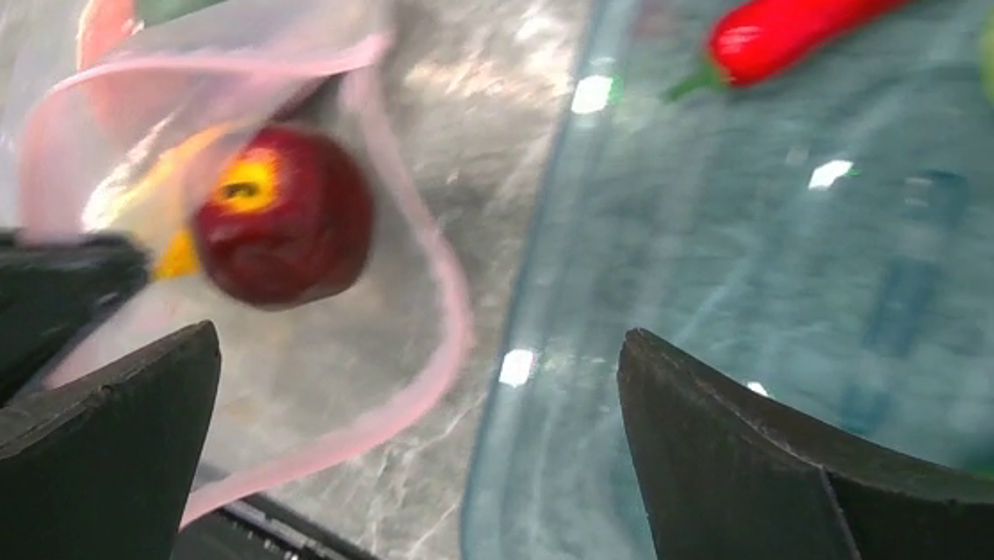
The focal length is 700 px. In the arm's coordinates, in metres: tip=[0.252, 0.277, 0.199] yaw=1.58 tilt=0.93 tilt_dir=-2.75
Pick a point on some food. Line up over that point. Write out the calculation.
Food: pixel (786, 22)
Going straight down, the gripper lands at: (614, 285)
Offset right in the picture ≈ 0.069 m
Offset up in the picture ≈ 0.100 m
Picture right, in the arm's axes = (cos(yaw), sin(yaw)) = (cos(1.58), sin(1.58)) = (-0.009, 1.000)
Picture up, in the arm's axes = (-sin(yaw), cos(yaw)) = (-1.000, -0.009)
Move = offset right × picture right + offset up × picture up = 0.069 × (-0.009, 1.000) + 0.100 × (-1.000, -0.009) = (-0.101, 0.068) m
Goal = tip + move = (0.252, 0.277) + (-0.101, 0.068) = (0.151, 0.345) m
Length of the move = √((-0.101)² + 0.068²) = 0.122 m
Lined up to begin with (within 0.02 m)? 0.122 ≥ 0.02, so no
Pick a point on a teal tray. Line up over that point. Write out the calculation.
Teal tray: pixel (793, 227)
Going straight down, the gripper lands at: (614, 285)
Offset right in the picture ≈ 0.073 m
Offset up in the picture ≈ 0.026 m
Picture right, in the arm's axes = (cos(yaw), sin(yaw)) = (cos(1.58), sin(1.58)) = (-0.009, 1.000)
Picture up, in the arm's axes = (-sin(yaw), cos(yaw)) = (-1.000, -0.009)
Move = offset right × picture right + offset up × picture up = 0.073 × (-0.009, 1.000) + 0.026 × (-1.000, -0.009) = (-0.027, 0.073) m
Goal = tip + move = (0.252, 0.277) + (-0.027, 0.073) = (0.225, 0.350) m
Length of the move = √((-0.027)² + 0.073²) = 0.078 m
Lined up to begin with (within 0.02 m)? 0.078 ≥ 0.02, so no
